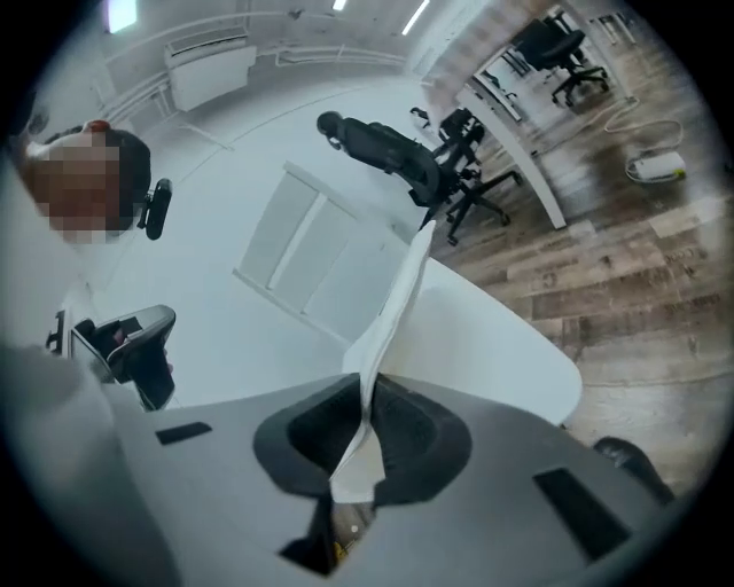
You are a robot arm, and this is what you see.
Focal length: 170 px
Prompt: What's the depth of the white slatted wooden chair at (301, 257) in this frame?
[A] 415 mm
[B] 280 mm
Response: A

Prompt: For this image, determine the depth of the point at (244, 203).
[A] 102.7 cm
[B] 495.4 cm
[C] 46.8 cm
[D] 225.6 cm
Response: A

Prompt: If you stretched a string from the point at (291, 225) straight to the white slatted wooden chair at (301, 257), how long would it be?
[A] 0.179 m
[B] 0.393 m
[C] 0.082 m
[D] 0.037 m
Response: C

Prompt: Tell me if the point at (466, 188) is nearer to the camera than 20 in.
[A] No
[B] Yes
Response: A

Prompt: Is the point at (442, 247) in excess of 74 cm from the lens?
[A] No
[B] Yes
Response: B

